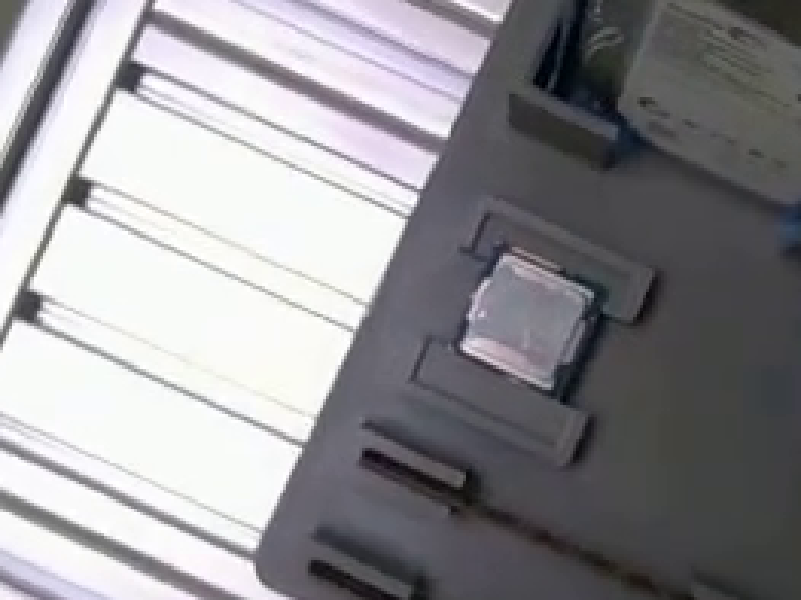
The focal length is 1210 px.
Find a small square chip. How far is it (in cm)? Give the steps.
Position in the image: (531, 315)
Edge pixels: (477, 295), (583, 349)
Size in pixels = sqrt((583 - 477)**2 + (349 - 295)**2) = 119 px
True size ~ 3.5 cm
Depth = focal length * true size / size in pixels = 1210 * 3.5 / 119 = 35.6 cm
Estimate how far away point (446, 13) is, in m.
0.37
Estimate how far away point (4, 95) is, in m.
0.37
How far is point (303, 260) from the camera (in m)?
0.37
